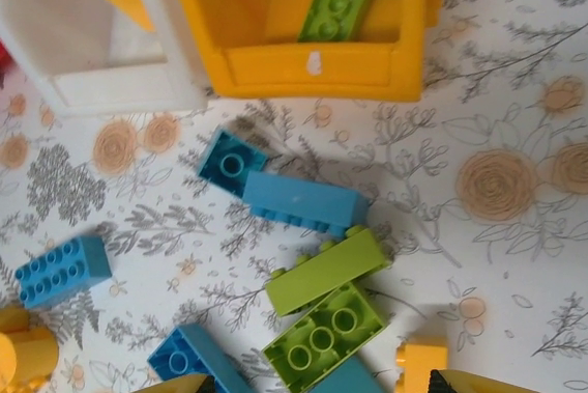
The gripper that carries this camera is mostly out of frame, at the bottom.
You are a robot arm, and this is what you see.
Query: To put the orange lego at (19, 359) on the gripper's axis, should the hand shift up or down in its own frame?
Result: Move down.
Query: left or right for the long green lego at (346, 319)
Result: Right, as far as I can tell.
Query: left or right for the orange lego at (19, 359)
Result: Left, as far as I can tell.
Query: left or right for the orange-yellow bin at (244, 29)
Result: Left, as far as I can tell.
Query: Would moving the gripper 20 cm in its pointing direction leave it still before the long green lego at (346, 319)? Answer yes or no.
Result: no
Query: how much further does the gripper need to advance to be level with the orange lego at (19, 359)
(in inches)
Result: About 5.6 in along the axis.
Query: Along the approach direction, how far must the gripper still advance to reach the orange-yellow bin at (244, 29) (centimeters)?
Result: Roughly 20.0 cm ahead of the tips.
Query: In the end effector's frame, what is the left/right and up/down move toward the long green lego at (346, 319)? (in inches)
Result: Move 0.6 in right and 2.3 in down.
